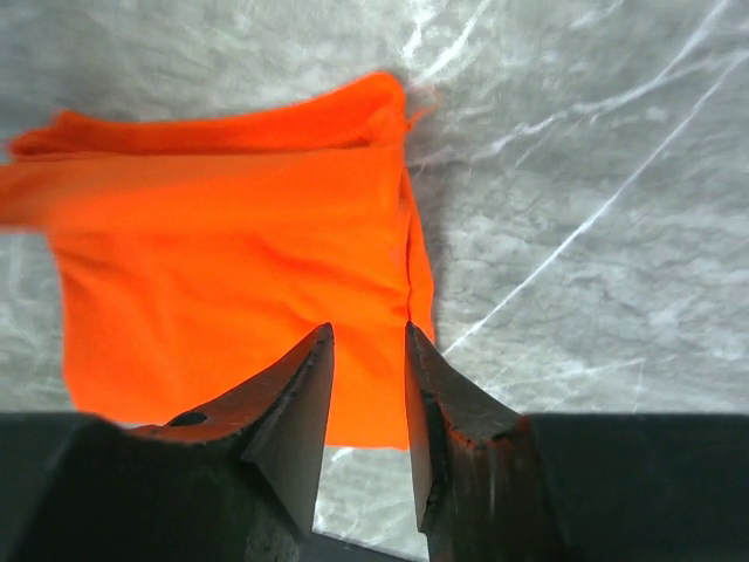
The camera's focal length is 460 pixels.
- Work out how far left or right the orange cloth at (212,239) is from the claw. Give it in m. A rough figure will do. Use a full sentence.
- Compared with the fingertips, the orange cloth sits off to the side by 0.08 m to the left.
